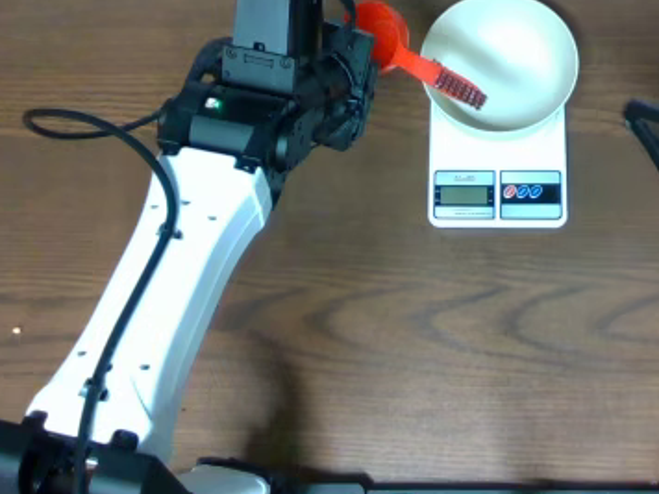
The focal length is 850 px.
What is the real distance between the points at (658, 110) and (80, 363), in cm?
41.6
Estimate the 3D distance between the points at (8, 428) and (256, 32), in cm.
28.0
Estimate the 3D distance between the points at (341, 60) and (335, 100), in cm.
4.5
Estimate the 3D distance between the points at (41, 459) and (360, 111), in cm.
35.4
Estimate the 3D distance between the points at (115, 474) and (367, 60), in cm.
37.7
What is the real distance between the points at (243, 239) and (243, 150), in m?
0.055
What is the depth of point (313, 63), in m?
0.644
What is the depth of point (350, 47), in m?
0.677
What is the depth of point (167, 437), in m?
0.448
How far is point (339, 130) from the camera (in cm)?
70.2
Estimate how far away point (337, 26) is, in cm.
67.4
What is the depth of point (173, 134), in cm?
51.5
